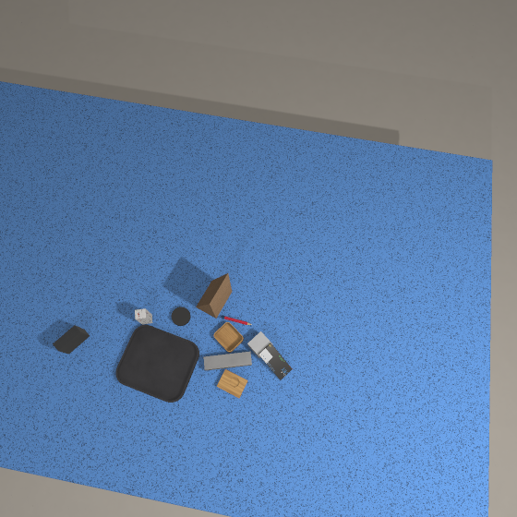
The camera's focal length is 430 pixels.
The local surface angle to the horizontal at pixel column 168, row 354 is 0 degrees.
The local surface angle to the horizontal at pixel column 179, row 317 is 0 degrees.
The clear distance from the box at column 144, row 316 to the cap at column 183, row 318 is 55 mm.
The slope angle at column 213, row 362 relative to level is 0 degrees.
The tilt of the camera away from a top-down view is 19 degrees.
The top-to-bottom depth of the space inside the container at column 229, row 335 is 19 mm.
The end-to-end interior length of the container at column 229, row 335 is 65 mm.
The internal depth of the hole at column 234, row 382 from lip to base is 4 mm.
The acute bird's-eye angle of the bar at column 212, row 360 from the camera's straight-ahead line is 83 degrees.
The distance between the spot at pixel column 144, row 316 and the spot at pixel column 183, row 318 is 114 mm.
